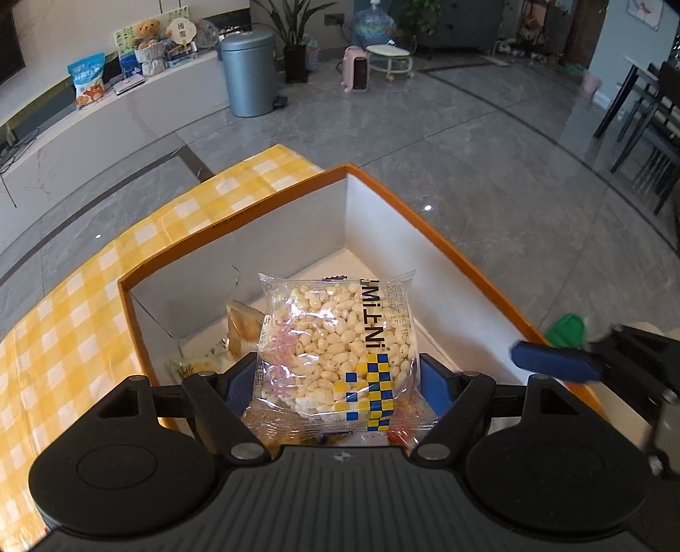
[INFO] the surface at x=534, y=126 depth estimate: 5 ft.
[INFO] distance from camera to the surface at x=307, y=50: 5 ft.
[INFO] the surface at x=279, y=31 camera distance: 4 ft.
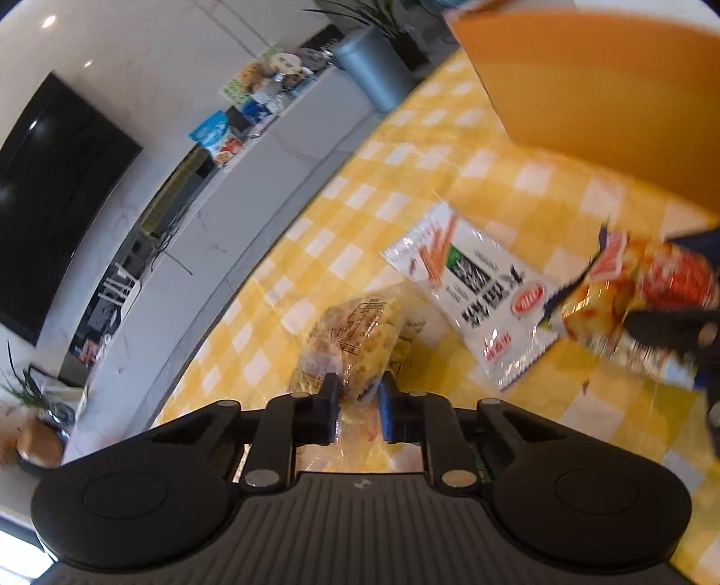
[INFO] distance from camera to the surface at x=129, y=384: 5 ft.
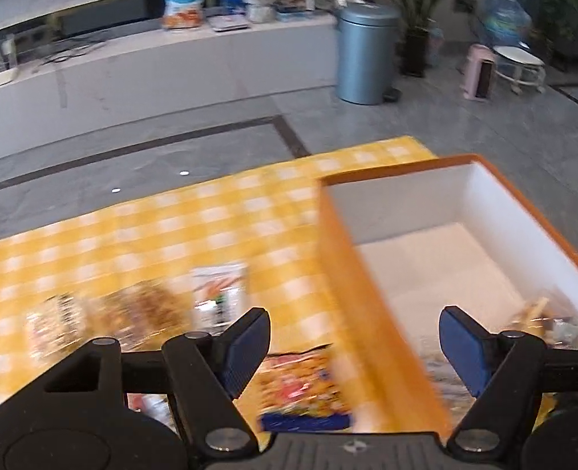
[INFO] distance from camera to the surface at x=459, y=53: 7 ft.
